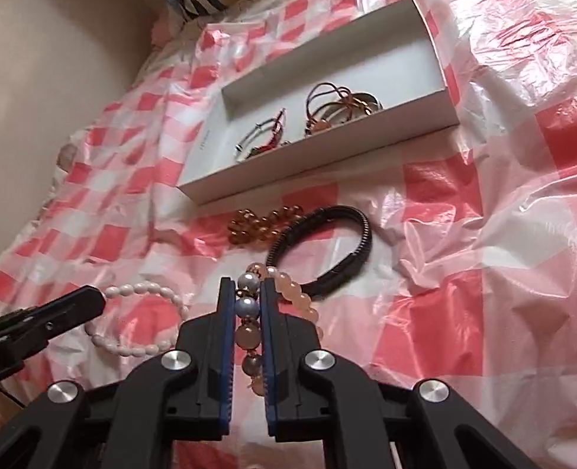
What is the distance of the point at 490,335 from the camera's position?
144 millimetres

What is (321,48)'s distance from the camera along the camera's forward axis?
39.4 cm

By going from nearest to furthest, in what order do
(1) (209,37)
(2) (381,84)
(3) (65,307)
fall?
(3) (65,307)
(2) (381,84)
(1) (209,37)

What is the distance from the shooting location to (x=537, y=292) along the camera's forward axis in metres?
0.14

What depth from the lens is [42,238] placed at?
0.60 metres

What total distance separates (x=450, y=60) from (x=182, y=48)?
916 mm

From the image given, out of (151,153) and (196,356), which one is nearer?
(196,356)

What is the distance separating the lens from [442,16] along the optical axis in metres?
0.30

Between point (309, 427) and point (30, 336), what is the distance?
0.545 feet

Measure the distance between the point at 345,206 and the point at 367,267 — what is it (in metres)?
0.07

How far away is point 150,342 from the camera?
25.1cm

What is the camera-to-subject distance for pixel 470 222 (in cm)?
19.9

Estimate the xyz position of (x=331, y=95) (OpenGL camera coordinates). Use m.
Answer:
(0.048, 0.145, -0.364)

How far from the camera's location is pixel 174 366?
0.247 ft

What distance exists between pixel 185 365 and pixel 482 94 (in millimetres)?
263

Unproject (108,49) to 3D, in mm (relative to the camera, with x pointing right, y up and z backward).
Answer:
(-613, 634, -1025)

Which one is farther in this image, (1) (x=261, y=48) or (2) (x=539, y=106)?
(1) (x=261, y=48)

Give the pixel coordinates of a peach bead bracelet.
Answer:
[293,288]
